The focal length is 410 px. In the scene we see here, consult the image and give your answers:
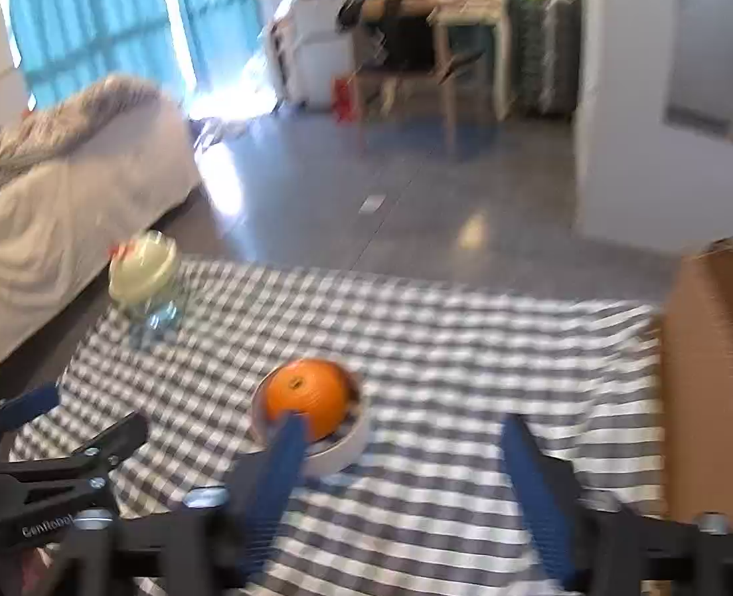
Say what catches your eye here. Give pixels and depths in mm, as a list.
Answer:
- jar (147, 280): 358 mm
- cardboard box (724, 373): 145 mm

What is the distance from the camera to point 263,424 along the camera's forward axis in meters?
0.26

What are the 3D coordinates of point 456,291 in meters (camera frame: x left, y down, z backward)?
(-0.077, -0.006, -0.346)

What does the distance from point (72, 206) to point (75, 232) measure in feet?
0.30

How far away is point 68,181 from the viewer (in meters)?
1.14

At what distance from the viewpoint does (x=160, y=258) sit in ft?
1.22

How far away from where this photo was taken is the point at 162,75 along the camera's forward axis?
2938mm

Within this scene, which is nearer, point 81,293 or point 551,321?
point 551,321

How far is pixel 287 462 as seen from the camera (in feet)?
0.33

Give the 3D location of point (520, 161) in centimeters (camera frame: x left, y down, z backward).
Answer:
(-65.0, -59.4, -160.8)

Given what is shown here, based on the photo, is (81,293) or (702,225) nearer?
(702,225)

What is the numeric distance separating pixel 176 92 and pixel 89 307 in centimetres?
270.4

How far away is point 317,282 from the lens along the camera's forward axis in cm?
38.7

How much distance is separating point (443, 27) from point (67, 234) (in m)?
1.54

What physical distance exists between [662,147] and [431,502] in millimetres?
1141

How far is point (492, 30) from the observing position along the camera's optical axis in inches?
70.35

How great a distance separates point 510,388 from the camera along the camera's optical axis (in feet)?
0.89
